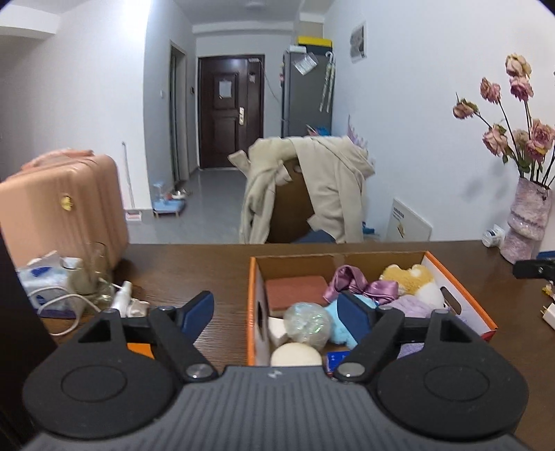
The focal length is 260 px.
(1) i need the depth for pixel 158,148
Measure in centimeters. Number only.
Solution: 268
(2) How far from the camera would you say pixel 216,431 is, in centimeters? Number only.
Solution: 4
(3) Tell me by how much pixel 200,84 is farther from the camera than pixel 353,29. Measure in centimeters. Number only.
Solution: 215
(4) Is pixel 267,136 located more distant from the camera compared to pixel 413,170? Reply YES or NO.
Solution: YES
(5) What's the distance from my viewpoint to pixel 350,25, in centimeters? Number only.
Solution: 177
